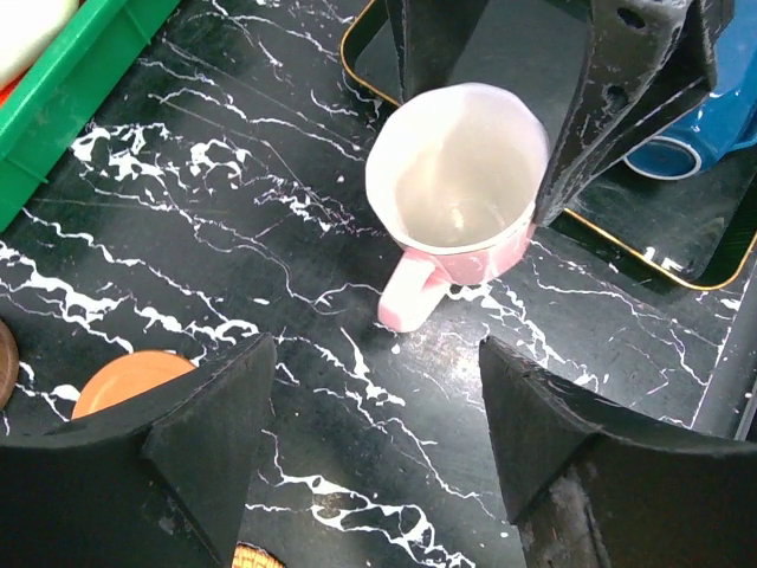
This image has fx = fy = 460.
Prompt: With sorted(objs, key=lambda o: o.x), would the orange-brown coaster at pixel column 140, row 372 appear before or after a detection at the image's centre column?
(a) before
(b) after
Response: a

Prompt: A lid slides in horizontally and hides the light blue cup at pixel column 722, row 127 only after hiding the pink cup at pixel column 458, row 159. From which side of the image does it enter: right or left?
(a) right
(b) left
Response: b

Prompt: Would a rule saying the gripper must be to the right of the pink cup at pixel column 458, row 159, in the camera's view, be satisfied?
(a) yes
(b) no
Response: b

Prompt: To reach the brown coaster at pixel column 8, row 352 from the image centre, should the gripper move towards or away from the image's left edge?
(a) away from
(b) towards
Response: b

